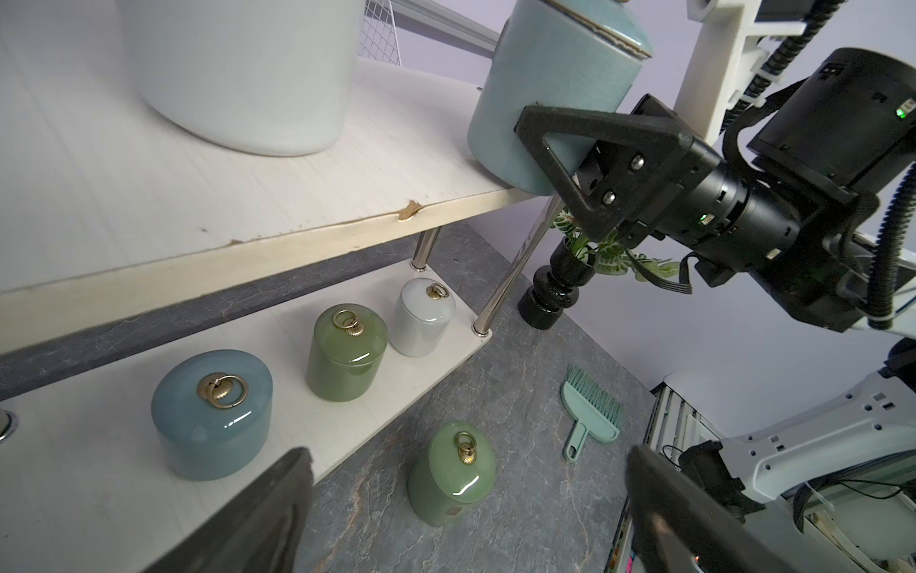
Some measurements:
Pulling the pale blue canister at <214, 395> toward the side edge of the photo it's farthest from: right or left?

Right.

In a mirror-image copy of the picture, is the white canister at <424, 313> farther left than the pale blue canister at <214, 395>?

Yes.

